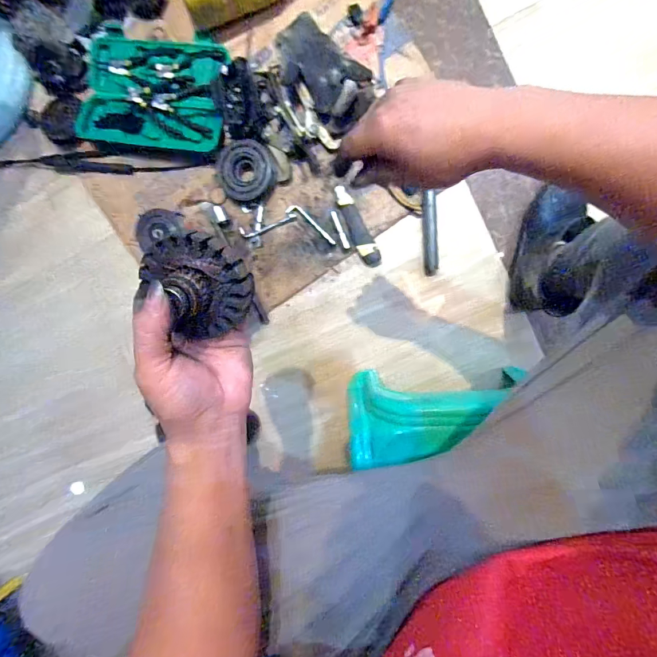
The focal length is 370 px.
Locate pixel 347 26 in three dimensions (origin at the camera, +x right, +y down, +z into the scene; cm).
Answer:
(3.6, -57.6, 71.7)

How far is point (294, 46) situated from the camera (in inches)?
27.28

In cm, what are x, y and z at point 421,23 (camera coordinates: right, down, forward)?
(17.7, -57.8, 71.1)

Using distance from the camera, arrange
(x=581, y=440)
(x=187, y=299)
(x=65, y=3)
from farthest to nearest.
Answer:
1. (x=65, y=3)
2. (x=581, y=440)
3. (x=187, y=299)

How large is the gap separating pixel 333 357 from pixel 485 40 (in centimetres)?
66.4

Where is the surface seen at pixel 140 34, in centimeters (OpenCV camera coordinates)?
(-38.0, -59.6, 76.8)

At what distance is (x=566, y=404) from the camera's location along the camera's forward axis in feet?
1.113

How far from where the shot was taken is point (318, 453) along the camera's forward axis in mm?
783

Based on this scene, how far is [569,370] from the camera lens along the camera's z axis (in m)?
0.338

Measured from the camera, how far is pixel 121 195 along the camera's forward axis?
80.6 cm

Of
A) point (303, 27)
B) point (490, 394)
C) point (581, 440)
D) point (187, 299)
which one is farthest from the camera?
point (303, 27)

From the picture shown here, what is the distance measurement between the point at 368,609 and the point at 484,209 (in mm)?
658

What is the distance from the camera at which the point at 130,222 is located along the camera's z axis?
2.685ft

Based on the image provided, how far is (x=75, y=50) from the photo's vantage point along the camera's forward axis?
0.789m

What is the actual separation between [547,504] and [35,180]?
1.071 m

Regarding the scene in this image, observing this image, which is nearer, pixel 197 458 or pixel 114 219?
pixel 197 458

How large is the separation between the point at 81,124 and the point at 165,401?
0.823 m

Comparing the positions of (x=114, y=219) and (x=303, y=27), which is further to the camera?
(x=114, y=219)

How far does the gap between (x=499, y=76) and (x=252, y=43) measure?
474 mm

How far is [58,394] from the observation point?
3.172ft

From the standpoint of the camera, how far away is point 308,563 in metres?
0.374

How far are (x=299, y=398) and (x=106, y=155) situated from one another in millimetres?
656
